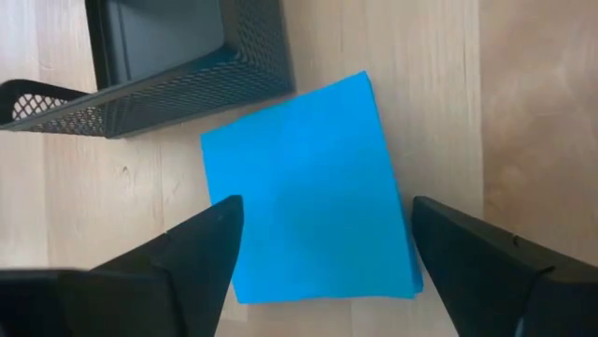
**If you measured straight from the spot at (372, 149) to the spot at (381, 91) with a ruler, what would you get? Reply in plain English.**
Close to 20 mm.

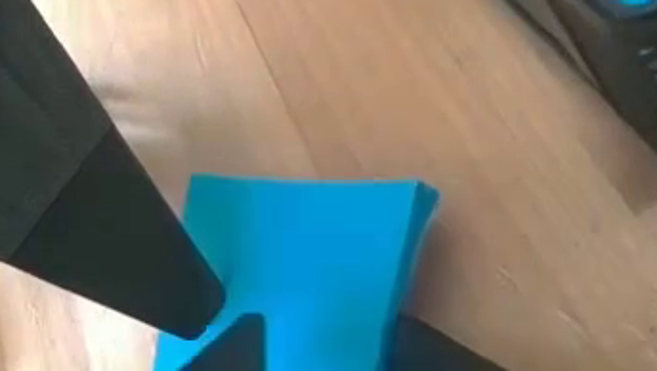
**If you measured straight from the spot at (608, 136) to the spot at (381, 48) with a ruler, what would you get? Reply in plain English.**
Close to 50 mm.

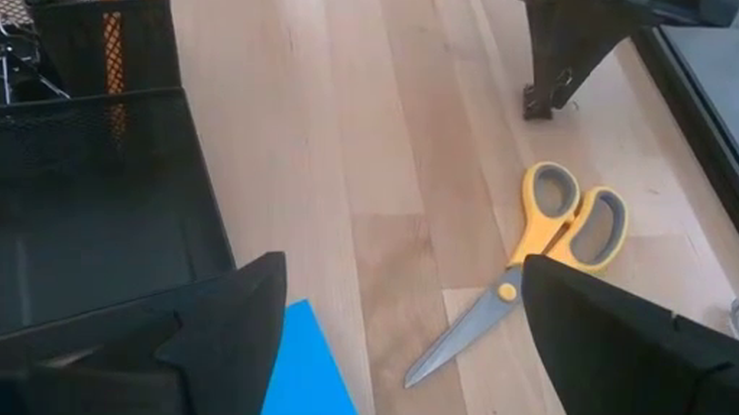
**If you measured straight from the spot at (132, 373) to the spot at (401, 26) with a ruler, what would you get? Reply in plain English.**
Close to 363 mm.

